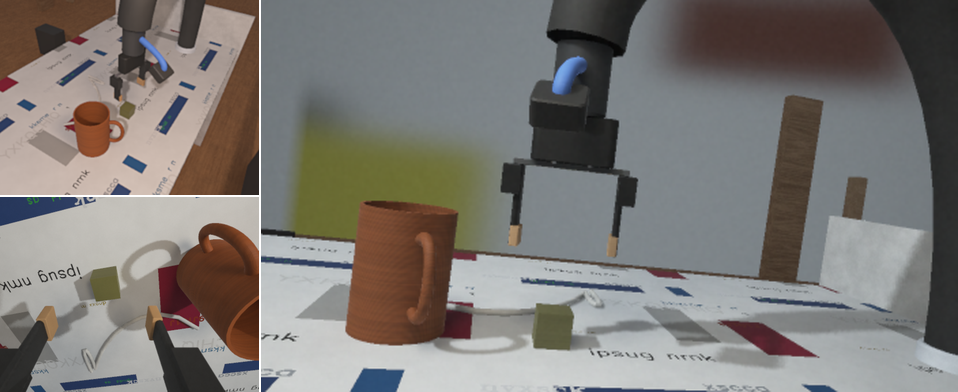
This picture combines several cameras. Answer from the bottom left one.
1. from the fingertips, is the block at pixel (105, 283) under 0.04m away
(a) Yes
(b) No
b
